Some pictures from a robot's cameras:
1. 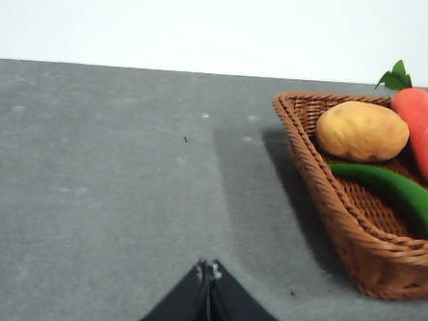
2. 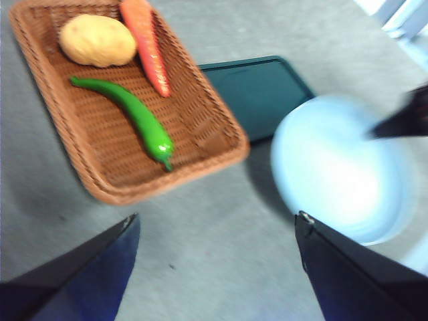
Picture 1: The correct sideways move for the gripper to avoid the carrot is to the left.
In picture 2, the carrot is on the left.
